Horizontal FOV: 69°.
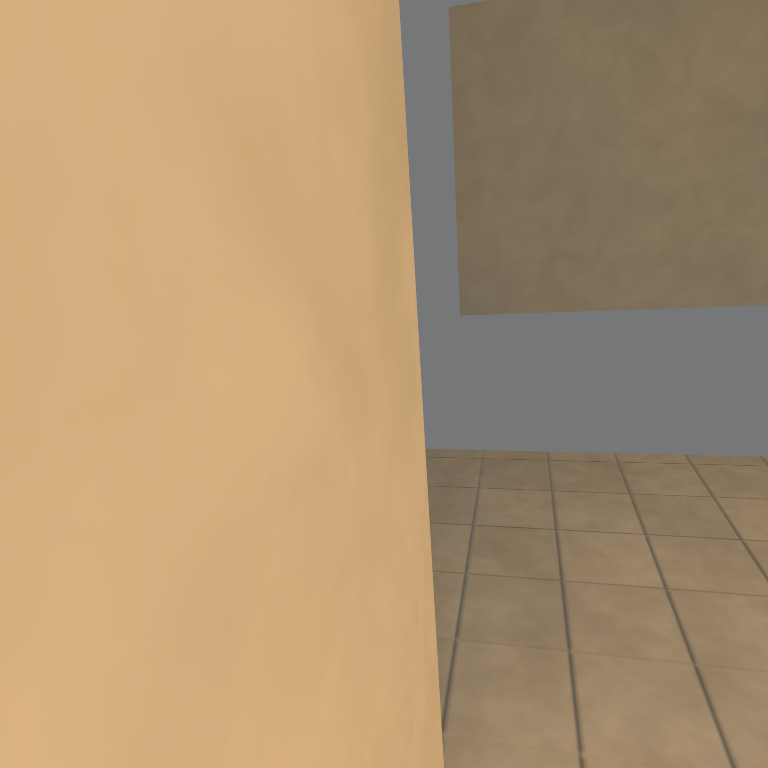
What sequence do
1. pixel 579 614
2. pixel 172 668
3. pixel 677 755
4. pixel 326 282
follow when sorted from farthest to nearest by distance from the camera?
1. pixel 579 614
2. pixel 677 755
3. pixel 326 282
4. pixel 172 668

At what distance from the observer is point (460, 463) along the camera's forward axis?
263.7 cm

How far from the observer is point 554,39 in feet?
17.631

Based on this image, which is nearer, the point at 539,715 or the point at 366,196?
the point at 366,196

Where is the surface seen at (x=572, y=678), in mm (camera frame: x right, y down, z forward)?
(470, 734, 1398)

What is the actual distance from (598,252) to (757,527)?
14.454 feet

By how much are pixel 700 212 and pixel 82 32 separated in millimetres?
6404

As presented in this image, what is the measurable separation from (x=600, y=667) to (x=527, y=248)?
514.4 cm

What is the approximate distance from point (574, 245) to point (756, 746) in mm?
5317

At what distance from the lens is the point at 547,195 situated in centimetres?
579.0

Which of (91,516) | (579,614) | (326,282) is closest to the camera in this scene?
(91,516)

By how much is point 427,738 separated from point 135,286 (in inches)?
39.34

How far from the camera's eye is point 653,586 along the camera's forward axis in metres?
1.705

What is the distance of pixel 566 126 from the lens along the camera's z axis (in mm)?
5567

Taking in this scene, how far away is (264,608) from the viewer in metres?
0.363

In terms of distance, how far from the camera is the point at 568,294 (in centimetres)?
602.9

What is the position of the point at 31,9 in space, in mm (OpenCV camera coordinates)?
(-121, -128, 193)

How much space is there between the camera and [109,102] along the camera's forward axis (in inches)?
9.01

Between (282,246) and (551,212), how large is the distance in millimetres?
5972

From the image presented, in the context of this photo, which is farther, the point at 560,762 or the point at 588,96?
the point at 588,96

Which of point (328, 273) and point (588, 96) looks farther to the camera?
point (588, 96)

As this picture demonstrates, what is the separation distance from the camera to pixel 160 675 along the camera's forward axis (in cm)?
25.9

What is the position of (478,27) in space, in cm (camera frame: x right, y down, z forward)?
(92.4, -348.6, 548.8)
